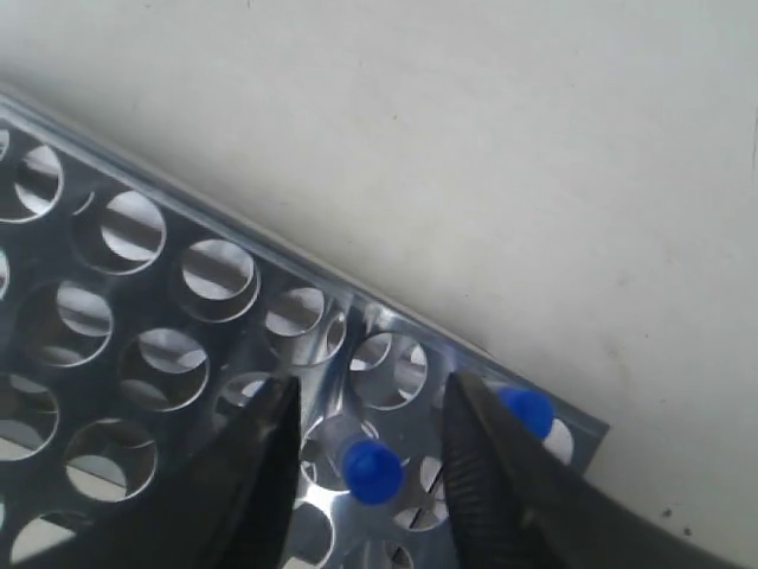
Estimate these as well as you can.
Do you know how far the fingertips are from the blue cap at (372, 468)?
13 mm
